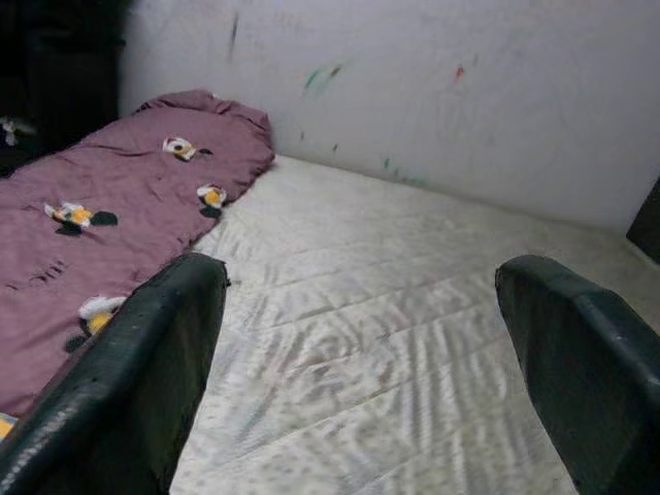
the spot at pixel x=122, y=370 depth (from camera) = 57 mm
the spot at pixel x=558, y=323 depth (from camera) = 77 mm
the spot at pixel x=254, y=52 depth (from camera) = 1321 mm
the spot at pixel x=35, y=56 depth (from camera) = 1068 mm
